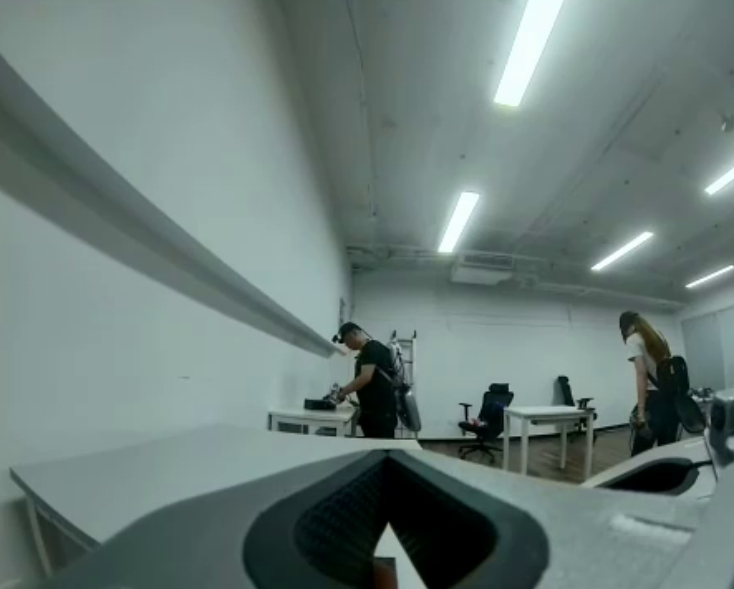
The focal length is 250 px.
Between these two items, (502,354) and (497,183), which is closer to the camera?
(497,183)

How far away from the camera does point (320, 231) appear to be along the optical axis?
2.443 meters

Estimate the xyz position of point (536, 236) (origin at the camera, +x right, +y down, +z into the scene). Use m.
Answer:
(2.470, -0.915, 3.256)

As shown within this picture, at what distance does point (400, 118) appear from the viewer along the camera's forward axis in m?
2.074

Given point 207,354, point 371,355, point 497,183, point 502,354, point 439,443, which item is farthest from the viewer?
point 502,354

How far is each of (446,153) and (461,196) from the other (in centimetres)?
53.0

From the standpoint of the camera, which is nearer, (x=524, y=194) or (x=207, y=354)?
(x=207, y=354)

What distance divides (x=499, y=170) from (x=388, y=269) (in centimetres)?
245.5

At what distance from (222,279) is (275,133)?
937 mm

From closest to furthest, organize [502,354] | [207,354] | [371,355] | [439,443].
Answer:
[207,354] < [371,355] < [439,443] < [502,354]

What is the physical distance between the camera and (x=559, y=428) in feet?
10.446

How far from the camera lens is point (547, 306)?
4.056 metres

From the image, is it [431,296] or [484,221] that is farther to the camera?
[431,296]

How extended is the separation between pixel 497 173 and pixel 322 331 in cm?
258.2

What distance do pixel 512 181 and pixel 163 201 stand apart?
3.182 meters

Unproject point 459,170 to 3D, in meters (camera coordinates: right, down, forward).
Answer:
(1.003, -1.398, 2.570)

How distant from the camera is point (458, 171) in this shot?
2591 millimetres

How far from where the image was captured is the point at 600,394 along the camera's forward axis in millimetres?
3357

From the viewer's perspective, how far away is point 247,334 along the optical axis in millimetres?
1392

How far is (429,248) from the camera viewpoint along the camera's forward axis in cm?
361.9

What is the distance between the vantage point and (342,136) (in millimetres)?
2145

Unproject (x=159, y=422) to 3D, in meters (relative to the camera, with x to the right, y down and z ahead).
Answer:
(-0.761, 0.437, 0.695)

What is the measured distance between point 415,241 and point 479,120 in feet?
6.894
